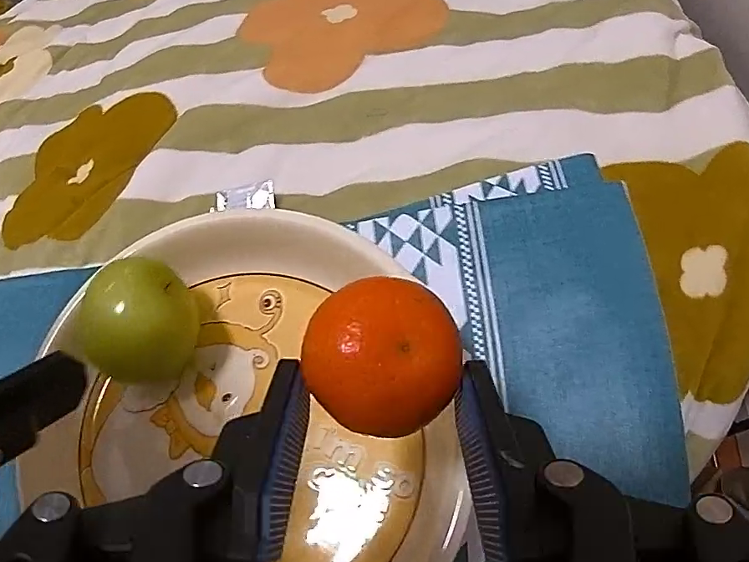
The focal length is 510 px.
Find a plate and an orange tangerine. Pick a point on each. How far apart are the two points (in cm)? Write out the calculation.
Plate: pixel (445, 520), depth ≈ 14.9 cm
Orange tangerine: pixel (381, 358), depth ≈ 10.0 cm
Gap in the image plane ≈ 6.9 cm
Depth gap = 14.9 - 10.0 = 4.9 cm
Total distance = sqrt(gap in the image plane^2 + depth gap^2) = sqrt(6.9^2 + 4.9^2) = 8.5 cm
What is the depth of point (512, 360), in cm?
20.0
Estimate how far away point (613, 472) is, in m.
0.167
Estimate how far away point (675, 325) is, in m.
0.374
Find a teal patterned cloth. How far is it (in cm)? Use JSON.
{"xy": [561, 295], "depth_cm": 20.8}
